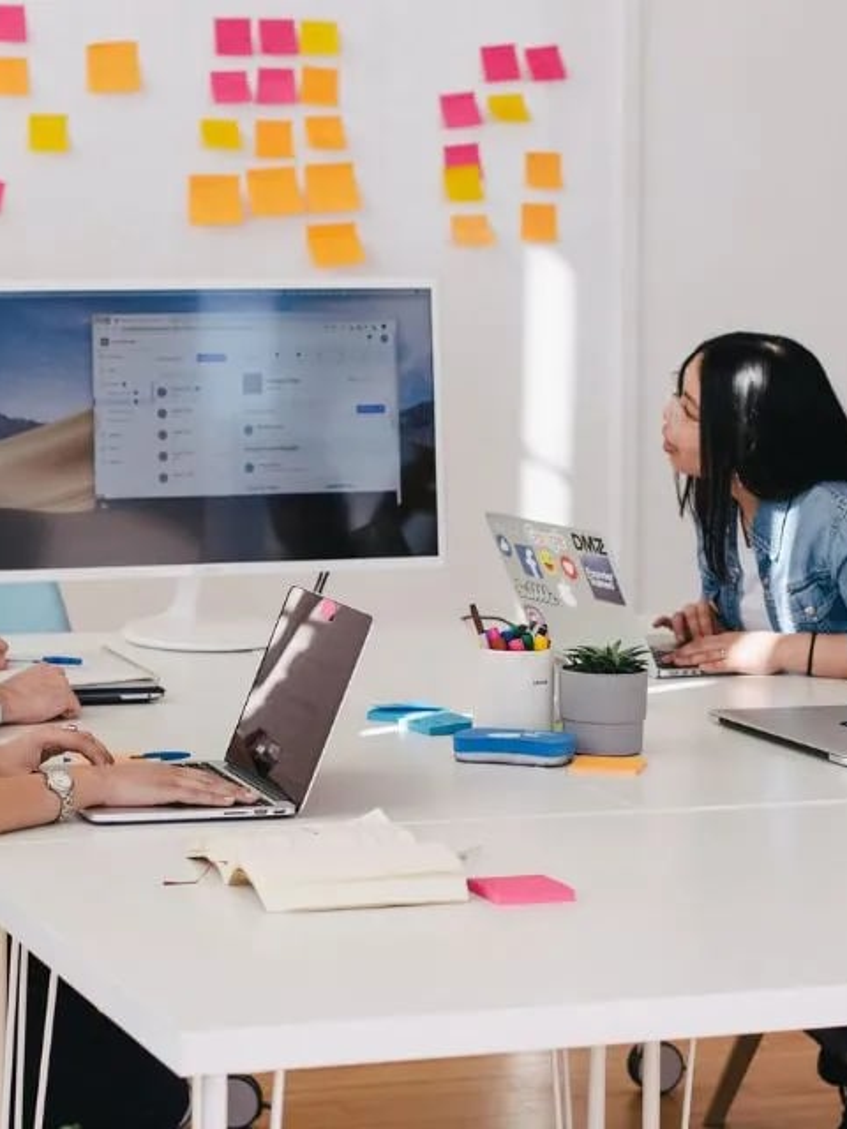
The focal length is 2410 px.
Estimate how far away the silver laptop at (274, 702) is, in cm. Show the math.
Edge pixels: (334, 598), (124, 823)
True size: about 26.9 cm
Size in the image = sqrt((334 - 124)^2 + (823 - 598)^2) = 308 px
Depth = focal length * true size / size in the image = 2410 * 26.9 / 308 = 210.5 cm
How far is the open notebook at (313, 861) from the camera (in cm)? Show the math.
Edge pixels: (212, 868), (460, 853)
True size: about 17.7 cm
Size in the image = sqrt((460 - 212)^2 + (868 - 853)^2) = 248 px
Depth = focal length * true size / size in the image = 2410 * 17.7 / 248 = 172.0 cm
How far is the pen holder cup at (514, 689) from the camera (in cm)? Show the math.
Edge pixels: (474, 690), (555, 690)
True size: about 8.3 cm
Size in the image = 555 - 474 = 81 px
Depth = focal length * true size / size in the image = 2410 * 8.3 / 81 = 247.0 cm
